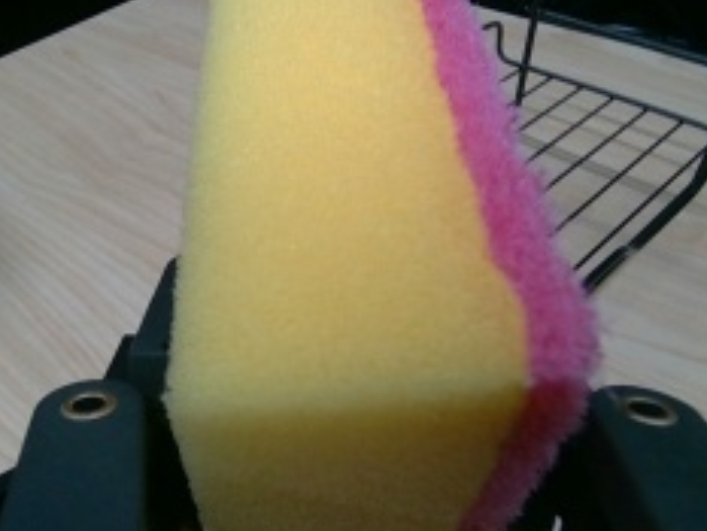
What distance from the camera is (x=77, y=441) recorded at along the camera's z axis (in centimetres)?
6.5

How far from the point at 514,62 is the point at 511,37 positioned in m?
0.047

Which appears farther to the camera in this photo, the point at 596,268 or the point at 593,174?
the point at 593,174

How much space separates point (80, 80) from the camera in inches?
18.28

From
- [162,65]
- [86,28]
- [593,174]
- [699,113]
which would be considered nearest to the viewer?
[593,174]

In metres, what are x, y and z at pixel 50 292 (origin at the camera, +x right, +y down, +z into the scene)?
(-0.148, 0.013, 0.307)

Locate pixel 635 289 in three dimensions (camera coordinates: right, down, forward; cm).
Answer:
(12.2, 1.1, 30.5)

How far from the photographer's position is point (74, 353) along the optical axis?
0.917 feet

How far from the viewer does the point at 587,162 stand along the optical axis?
0.375 m

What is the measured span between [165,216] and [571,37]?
314 mm

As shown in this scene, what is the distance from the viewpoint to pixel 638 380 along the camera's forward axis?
269 millimetres

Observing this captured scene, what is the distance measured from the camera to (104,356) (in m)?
0.278

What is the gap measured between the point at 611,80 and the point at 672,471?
41.7 centimetres

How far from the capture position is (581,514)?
3.00 inches

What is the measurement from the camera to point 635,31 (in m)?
1.872

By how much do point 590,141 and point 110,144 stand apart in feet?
0.931

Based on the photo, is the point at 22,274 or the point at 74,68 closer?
the point at 22,274

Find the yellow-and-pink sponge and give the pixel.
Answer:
(362,280)
